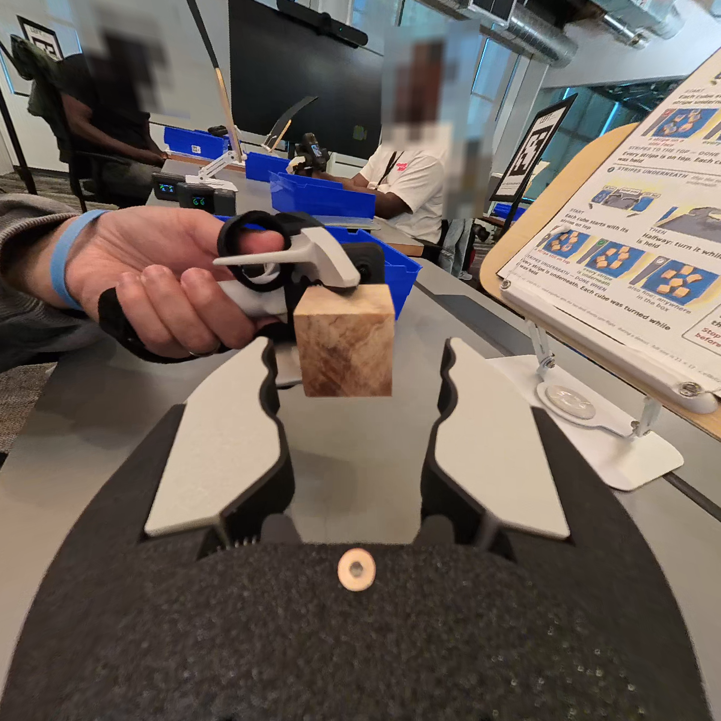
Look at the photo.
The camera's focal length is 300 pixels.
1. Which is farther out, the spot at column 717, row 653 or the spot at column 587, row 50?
The spot at column 587, row 50
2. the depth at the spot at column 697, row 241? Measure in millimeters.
265 millimeters
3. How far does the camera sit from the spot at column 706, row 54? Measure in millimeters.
3359 millimeters
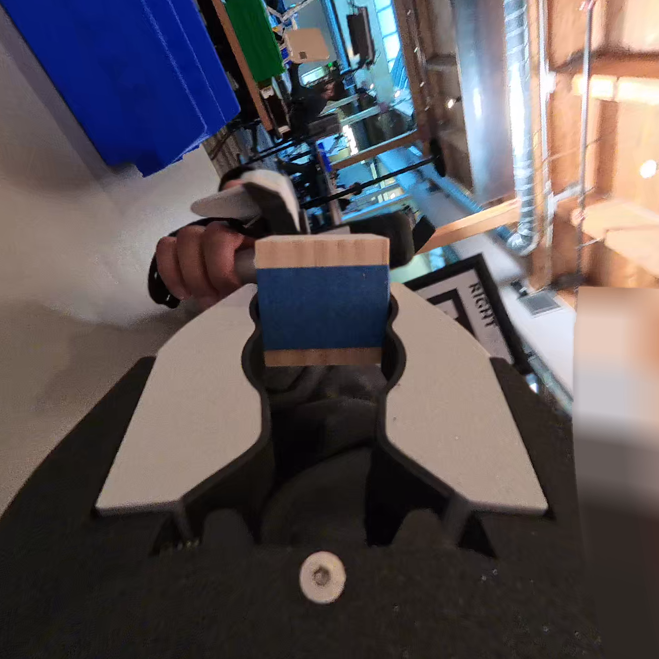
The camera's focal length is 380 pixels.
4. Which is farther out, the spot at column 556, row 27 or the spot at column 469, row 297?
The spot at column 556, row 27
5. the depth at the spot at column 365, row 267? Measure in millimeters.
108 millimeters
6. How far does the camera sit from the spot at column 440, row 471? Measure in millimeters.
67 millimeters
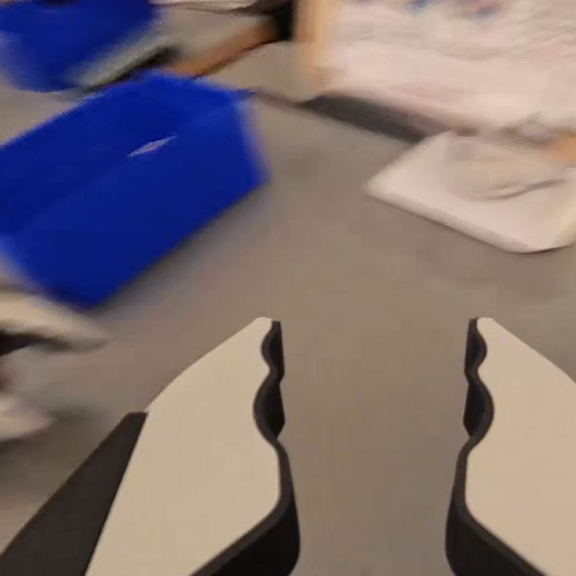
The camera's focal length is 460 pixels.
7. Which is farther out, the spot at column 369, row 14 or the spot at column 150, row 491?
The spot at column 369, row 14
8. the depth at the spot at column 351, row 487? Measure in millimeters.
294 millimeters
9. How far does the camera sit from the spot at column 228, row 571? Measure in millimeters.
62 millimeters
